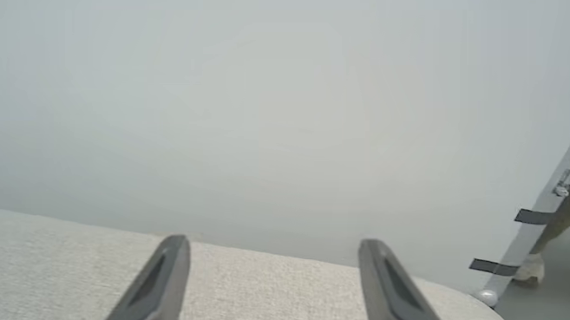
Operator: Is the spot at pixel (x=9, y=298) or the spot at pixel (x=74, y=87) the nearer one?
Robot: The spot at pixel (x=9, y=298).
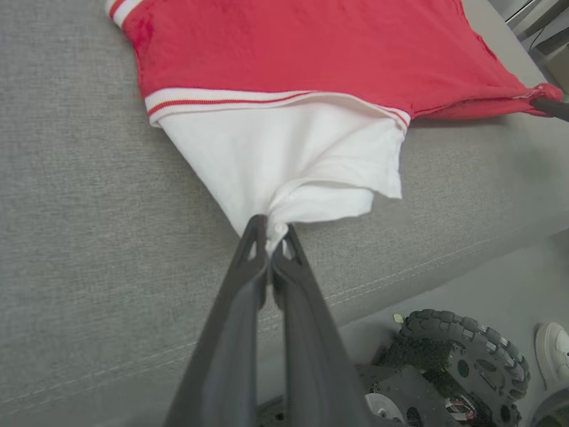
Operator: Is the spot at pixel (x=165, y=117) or the spot at pixel (x=390, y=131) the nearer one?
Robot: The spot at pixel (x=165, y=117).
